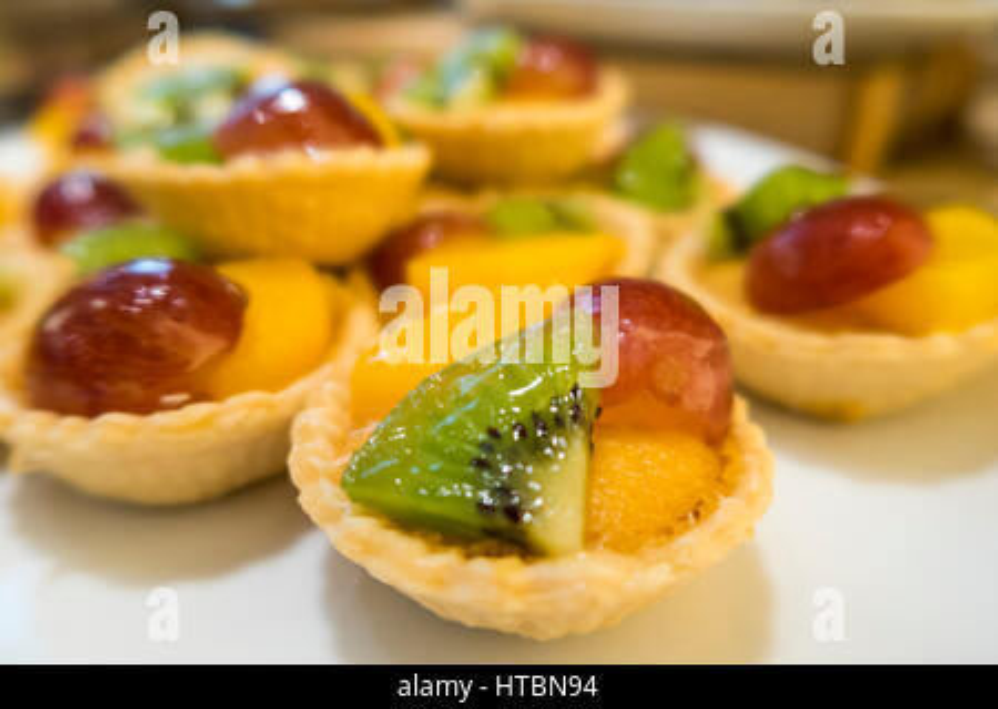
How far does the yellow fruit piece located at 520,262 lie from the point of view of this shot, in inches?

6.6 in, roughly.

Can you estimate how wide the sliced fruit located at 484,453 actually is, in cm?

Looks like 2.6 cm.

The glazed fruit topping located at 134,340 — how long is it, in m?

I'd say 0.030 m.

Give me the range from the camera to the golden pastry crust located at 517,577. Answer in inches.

Around 4.7 in.

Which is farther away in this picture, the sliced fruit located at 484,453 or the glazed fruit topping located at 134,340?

The glazed fruit topping, I'd say.

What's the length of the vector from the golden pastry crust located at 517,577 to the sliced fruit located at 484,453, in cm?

They're about 1.3 cm apart.

